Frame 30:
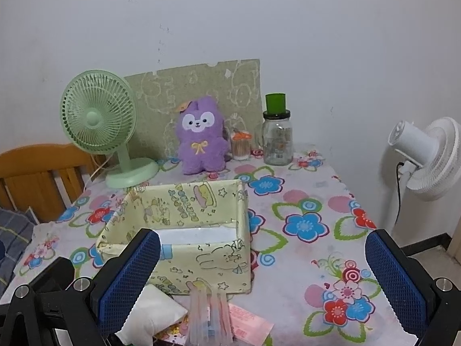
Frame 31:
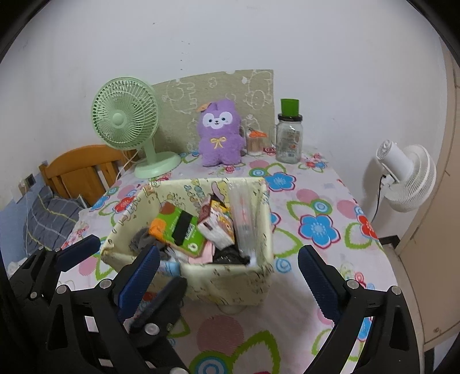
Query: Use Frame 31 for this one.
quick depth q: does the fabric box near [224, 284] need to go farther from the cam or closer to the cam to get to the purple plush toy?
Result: farther
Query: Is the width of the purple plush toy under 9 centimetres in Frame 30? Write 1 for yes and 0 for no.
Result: 0
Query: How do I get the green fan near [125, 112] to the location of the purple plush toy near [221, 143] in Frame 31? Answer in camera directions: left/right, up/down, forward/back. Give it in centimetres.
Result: right: 23.9 centimetres / down: 6.1 centimetres / forward: 13.4 centimetres
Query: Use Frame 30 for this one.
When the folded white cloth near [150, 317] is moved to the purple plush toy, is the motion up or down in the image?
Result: up
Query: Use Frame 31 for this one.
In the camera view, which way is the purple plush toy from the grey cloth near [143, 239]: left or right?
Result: right
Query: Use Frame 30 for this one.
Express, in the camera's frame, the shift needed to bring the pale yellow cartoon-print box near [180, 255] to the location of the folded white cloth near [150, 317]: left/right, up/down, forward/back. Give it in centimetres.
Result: left: 2.5 centimetres / down: 5.8 centimetres / back: 5.2 centimetres
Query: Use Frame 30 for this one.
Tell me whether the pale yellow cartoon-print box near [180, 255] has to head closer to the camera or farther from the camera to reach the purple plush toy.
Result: farther
